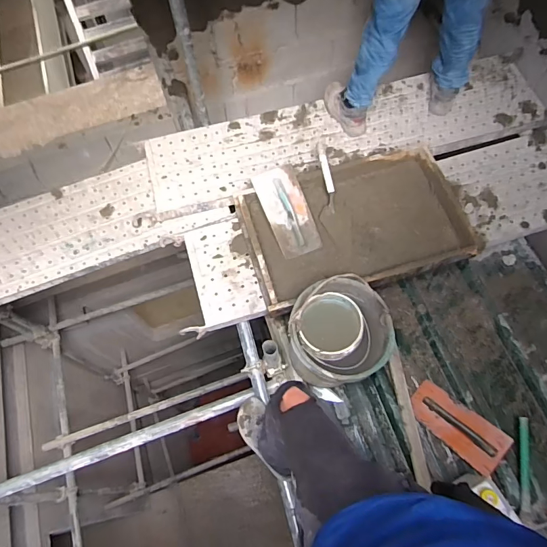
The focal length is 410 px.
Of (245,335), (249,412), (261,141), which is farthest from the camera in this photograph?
(261,141)

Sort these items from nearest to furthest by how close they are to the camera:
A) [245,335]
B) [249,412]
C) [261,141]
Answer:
[249,412], [245,335], [261,141]

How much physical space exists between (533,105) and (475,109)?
0.233 m

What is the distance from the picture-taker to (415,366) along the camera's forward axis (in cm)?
152.0

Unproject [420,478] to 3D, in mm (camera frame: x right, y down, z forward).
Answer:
(485, 677, 1355)

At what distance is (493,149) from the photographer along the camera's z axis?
1758 mm

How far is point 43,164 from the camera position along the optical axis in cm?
226.8

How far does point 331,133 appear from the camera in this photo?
179.3 centimetres

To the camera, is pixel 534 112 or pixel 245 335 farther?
pixel 534 112

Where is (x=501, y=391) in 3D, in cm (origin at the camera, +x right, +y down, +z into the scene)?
(81.2, 42.0, 145.6)

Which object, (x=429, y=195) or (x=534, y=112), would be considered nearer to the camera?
(x=429, y=195)

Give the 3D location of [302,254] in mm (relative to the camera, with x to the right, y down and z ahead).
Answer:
(106, -71, 1510)

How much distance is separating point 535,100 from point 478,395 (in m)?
1.323

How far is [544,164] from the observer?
1723mm

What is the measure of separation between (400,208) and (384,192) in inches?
3.62

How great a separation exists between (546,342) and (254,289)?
1.102 meters

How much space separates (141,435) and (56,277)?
697 millimetres

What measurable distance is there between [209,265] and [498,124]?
143.4 centimetres

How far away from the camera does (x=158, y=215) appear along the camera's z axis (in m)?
1.611

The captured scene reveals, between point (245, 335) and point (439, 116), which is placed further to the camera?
point (439, 116)

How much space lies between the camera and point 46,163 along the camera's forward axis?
2267mm

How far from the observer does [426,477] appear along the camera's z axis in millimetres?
1352

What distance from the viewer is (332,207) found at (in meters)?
1.577
